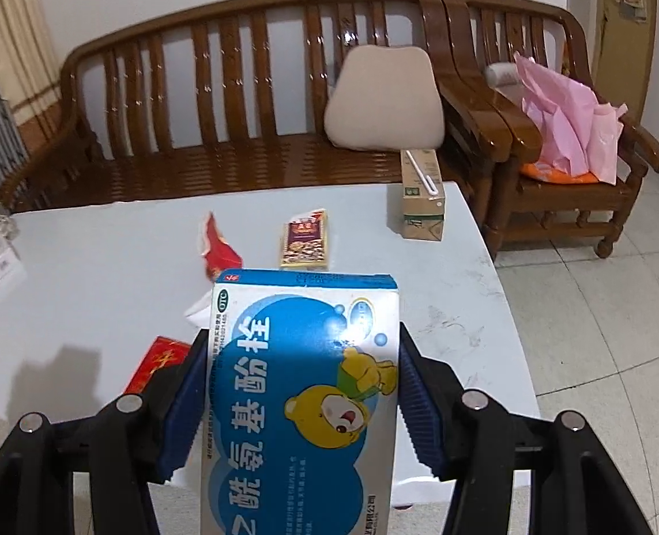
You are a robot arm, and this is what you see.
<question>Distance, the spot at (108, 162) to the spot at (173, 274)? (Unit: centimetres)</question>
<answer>about 131.4 centimeters</answer>
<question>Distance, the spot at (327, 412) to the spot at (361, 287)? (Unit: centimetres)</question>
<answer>about 3.9 centimeters</answer>
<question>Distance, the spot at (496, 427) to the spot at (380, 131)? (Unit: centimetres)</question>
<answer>about 114.8 centimeters</answer>
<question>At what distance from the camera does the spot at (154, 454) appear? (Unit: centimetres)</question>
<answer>about 6.0 centimeters</answer>
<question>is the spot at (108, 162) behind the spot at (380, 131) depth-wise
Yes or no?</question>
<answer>yes</answer>
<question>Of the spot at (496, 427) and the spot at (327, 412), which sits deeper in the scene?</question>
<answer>the spot at (327, 412)</answer>
